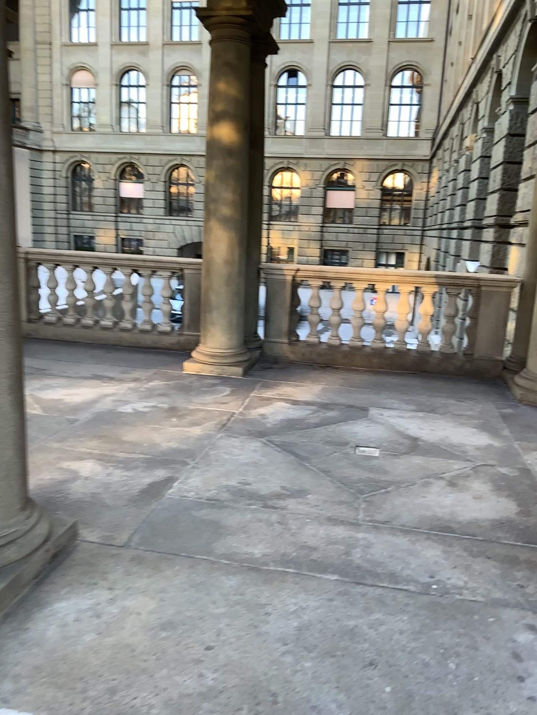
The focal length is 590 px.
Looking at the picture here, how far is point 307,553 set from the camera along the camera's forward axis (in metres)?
2.56

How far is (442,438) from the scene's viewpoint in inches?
160

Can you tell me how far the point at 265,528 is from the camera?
2.76 m

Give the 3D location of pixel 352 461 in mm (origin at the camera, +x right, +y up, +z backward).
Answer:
(517, -678, -3613)

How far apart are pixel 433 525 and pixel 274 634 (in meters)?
1.12

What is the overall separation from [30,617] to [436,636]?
4.63ft

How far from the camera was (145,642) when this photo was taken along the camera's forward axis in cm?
198

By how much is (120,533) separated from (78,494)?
0.48 m

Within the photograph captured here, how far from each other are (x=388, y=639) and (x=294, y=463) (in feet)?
5.12

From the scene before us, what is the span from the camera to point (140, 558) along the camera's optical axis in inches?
96.8

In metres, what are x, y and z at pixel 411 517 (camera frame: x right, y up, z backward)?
(0.71, -0.82, -2.92)

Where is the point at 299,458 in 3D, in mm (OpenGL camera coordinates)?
(195, -663, -3627)

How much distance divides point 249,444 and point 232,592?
1588mm

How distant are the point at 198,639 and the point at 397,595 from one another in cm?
78

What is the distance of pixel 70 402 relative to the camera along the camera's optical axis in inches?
175

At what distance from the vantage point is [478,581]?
2.40m

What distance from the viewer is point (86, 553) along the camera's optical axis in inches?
97.8

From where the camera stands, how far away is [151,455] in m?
3.56
